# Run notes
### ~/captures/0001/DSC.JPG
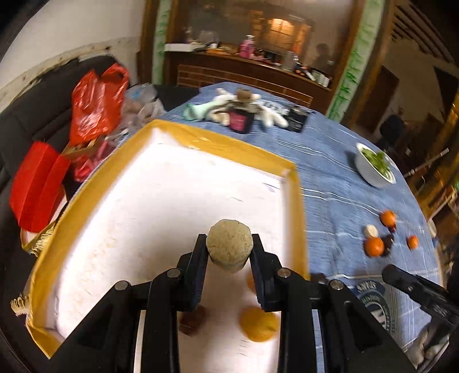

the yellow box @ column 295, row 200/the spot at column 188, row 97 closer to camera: the yellow box @ column 295, row 200
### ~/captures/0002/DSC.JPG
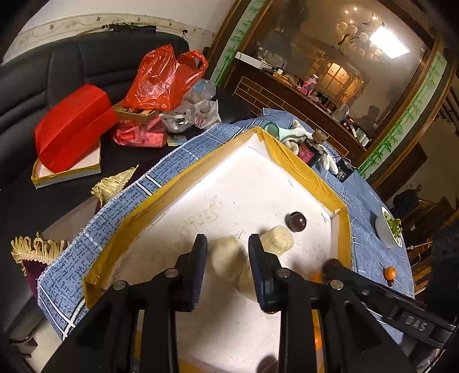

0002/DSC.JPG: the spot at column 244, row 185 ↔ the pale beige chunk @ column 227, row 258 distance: 0.112 m
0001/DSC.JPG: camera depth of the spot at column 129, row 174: 0.204 m
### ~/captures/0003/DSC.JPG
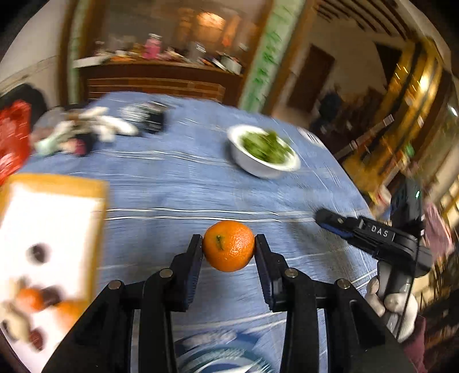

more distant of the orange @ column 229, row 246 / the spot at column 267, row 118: the spot at column 267, row 118
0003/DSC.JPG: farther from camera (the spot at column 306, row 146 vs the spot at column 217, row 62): the spot at column 217, row 62
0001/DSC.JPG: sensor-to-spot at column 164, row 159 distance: 0.242 m
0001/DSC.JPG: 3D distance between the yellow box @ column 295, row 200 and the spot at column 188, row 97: 1.000 m
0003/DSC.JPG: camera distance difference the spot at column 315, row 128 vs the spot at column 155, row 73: 2.033 m
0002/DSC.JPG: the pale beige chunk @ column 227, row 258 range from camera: 0.147 m
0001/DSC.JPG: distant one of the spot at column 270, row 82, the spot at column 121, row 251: the spot at column 270, row 82
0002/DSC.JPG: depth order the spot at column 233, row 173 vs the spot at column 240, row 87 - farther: the spot at column 240, row 87
